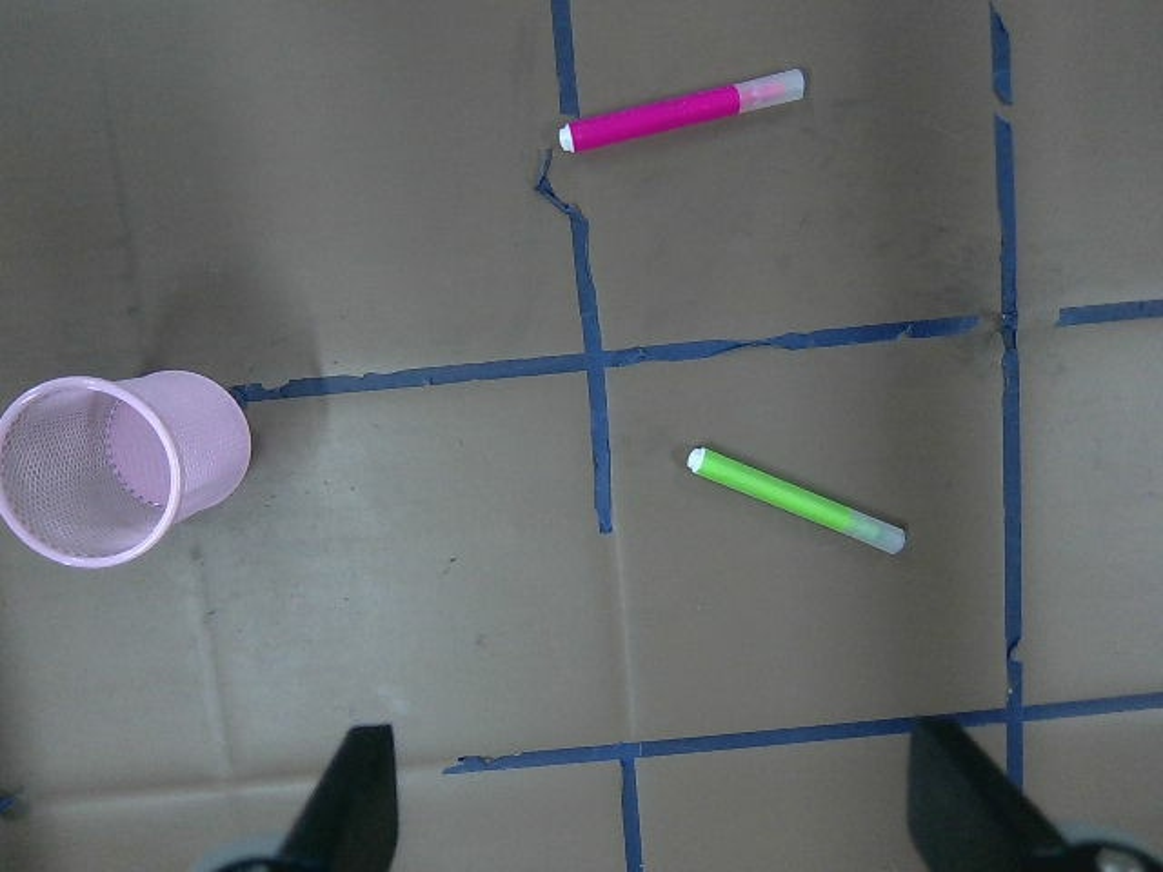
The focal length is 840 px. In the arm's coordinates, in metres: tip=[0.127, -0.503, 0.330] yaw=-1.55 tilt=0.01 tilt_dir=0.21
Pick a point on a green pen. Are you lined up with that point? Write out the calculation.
Green pen: at (709, 464)
Going straight down, the gripper lands at: (609, 488)
Error right in the picture ≈ 0.057 m
Error up in the picture ≈ 0.015 m
Picture right, in the arm's axes = (cos(yaw), sin(yaw)) = (cos(-1.55), sin(-1.55)) = (0.021, -1.000)
Picture up, in the arm's axes = (-sin(yaw), cos(yaw)) = (1.000, 0.021)
Move = error right · picture right + error up · picture up = 0.057 · (0.021, -1.000) + 0.015 · (1.000, 0.021) = (0.016, -0.057) m
New position = tip + move = (0.127, -0.503) + (0.016, -0.057) = (0.143, -0.560) m
Length of the move = √(0.016² + (-0.057)²) = 0.059 m
Lined up (within 0.02 m)? 0.059 ≥ 0.02, so no
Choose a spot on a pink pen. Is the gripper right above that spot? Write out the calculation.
Pink pen: at (584, 135)
Going straight down, the gripper lands at: (609, 488)
Error right in the picture ≈ -0.011 m
Error up in the picture ≈ 0.196 m
Picture right, in the arm's axes = (cos(yaw), sin(yaw)) = (cos(-1.55), sin(-1.55)) = (0.021, -1.000)
Picture up, in the arm's axes = (-sin(yaw), cos(yaw)) = (1.000, 0.021)
Move = error right · picture right + error up · picture up = -0.011 · (0.021, -1.000) + 0.196 · (1.000, 0.021) = (0.196, 0.015) m
New position = tip + move = (0.127, -0.503) + (0.196, 0.015) = (0.323, -0.488) m
Length of the move = √(0.196² + 0.015²) = 0.197 m
Lined up (within 0.02 m)? 0.197 ≥ 0.02, so no
